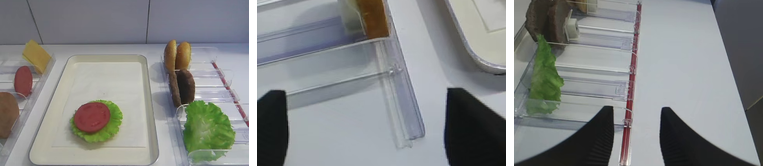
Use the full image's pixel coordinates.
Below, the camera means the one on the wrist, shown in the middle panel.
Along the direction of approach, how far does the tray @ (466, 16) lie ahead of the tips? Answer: Approximately 8.4 inches.
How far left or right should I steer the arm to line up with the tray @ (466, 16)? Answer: Right 4.0 inches.
